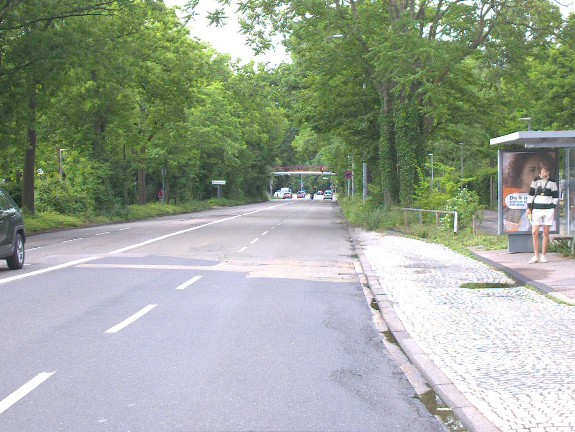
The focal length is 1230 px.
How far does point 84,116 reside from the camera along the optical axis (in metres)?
67.1

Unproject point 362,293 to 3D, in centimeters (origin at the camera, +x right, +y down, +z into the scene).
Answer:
(120, 123, 1972)

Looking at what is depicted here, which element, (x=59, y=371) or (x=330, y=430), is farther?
(x=59, y=371)

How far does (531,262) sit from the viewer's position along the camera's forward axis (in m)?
24.3

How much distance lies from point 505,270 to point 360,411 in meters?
15.0

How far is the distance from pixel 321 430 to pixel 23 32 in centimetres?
4755

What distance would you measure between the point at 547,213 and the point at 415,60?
20798 millimetres

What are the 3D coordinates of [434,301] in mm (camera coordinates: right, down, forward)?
(2134, 1235, 17893)

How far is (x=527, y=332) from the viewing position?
531 inches

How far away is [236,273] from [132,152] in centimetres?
5439

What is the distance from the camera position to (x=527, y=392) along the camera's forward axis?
9643 mm

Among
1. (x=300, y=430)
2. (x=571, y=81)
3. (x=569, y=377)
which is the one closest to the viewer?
(x=300, y=430)

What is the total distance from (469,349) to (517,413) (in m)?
3.70

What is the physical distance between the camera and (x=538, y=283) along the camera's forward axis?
20.0m

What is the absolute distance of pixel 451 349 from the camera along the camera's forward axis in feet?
40.4

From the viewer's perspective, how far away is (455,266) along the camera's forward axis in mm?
25407

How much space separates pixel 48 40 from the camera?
43.7m

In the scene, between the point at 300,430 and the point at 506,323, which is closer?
the point at 300,430

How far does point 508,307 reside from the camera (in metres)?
16.8

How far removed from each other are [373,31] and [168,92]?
2671cm

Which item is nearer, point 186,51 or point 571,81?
point 571,81

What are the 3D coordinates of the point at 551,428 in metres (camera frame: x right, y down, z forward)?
(1.74, 1.39, 8.19)

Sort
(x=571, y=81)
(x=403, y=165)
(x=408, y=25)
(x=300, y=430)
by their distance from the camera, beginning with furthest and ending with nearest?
(x=571, y=81), (x=403, y=165), (x=408, y=25), (x=300, y=430)
